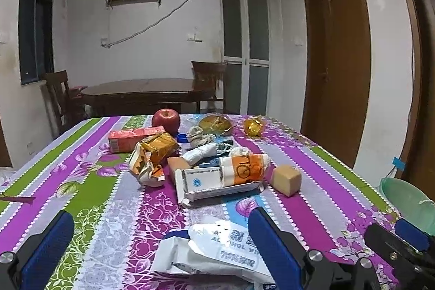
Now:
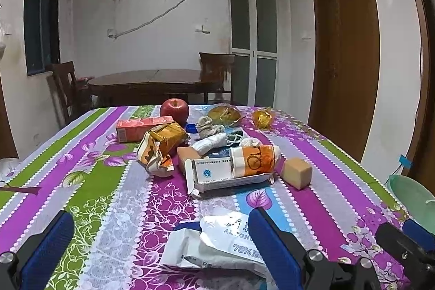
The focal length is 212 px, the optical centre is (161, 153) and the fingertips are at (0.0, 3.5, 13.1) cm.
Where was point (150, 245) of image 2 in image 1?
[141, 253]
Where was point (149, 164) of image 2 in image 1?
[141, 174]
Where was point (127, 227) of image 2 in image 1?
[119, 236]
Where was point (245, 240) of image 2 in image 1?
[232, 247]
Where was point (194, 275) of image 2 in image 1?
[184, 281]
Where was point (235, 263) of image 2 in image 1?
[223, 269]
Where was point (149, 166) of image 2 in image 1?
[141, 176]
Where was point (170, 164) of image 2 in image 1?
[161, 174]
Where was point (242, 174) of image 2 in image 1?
[231, 183]
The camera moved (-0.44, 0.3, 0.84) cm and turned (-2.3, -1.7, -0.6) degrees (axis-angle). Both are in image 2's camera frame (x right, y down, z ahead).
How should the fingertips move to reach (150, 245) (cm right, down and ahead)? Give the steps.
In image 1: (141, 253)
Lens distortion: small
Corrected for the turn = (141, 253) rotated by (2.3, 1.7, 0.6) degrees = (147, 242)
Shift in x = 147 - 150 = -3 px, too small to triangulate
Estimated depth ≈ 20.9 cm
Right of the camera ≈ -1.2 cm
Down from the camera ≈ 9.7 cm
Offset = (right, down, depth) - fingertips = (-1.2, 9.7, 20.9) - (0.0, 3.5, 13.1) = (-1.2, 6.2, 7.8) cm
Between the fingers? no
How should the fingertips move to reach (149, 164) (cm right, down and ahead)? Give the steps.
In image 1: (141, 174)
Lens distortion: small
Corrected for the turn = (141, 174) rotated by (2.3, 1.7, 0.6) degrees = (147, 165)
Shift in x = 147 - 149 = -2 px, too small to triangulate
Estimated depth ≈ 32.1 cm
Right of the camera = (x - centre x) * depth / focal length = (149 - 161) * 32.1 / 212 = -1.8 cm
Down from the camera = (y - centre y) * depth / focal length = (164 - 153) * 32.1 / 212 = 1.7 cm
Offset = (right, down, depth) - fingertips = (-1.8, 1.7, 32.1) - (0.0, 3.5, 13.1) = (-1.8, -1.8, 19.0) cm
Between the fingers? no
